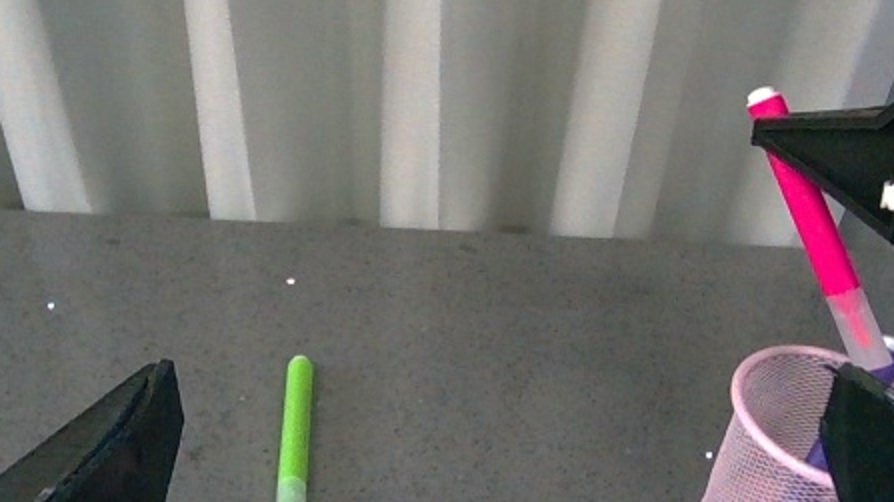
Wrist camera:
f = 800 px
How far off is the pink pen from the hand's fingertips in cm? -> Approximately 27.6 cm.
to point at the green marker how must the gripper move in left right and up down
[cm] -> Correction is 8.1 cm left and 26.0 cm down.
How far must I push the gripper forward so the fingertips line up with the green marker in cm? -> Close to 25.7 cm.
